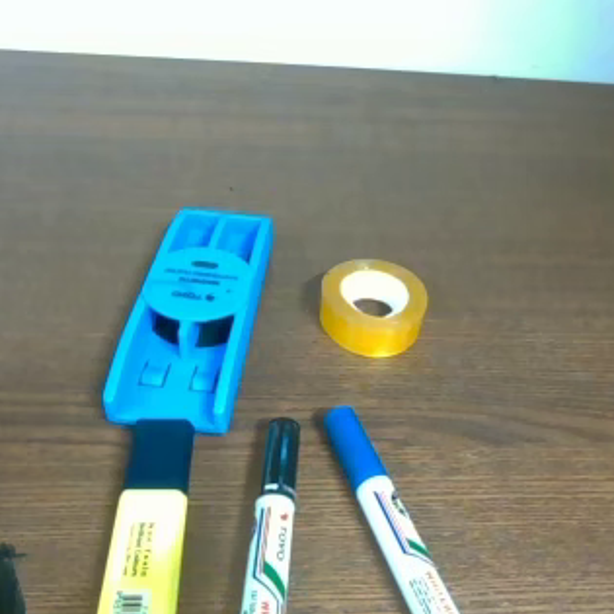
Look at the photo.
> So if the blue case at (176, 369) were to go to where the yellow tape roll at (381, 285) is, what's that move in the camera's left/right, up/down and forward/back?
3.8 in to the right, then 1.7 in up, then 1.9 in forward
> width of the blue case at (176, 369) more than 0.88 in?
Yes
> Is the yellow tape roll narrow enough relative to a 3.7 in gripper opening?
Yes
